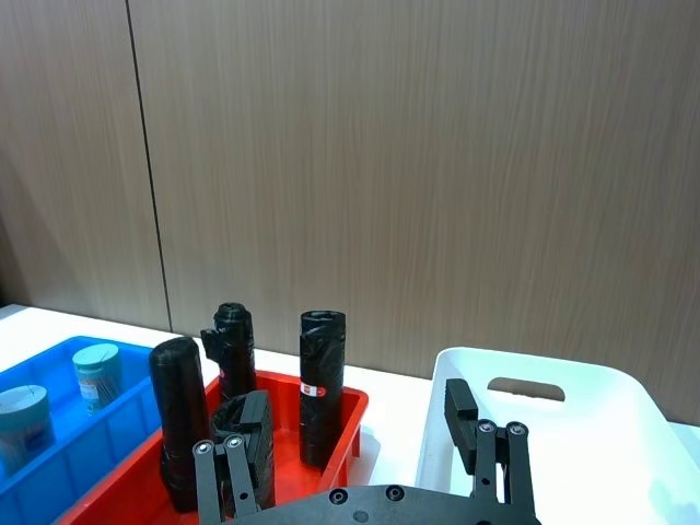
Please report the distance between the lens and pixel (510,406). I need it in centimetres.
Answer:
46.9 cm
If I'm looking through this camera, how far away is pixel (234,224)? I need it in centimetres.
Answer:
64.0 cm
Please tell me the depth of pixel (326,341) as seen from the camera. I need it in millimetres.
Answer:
416 mm
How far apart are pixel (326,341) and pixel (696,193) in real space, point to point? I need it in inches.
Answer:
16.2 in
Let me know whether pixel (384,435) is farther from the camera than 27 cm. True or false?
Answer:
true
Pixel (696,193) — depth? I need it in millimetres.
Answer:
444 mm
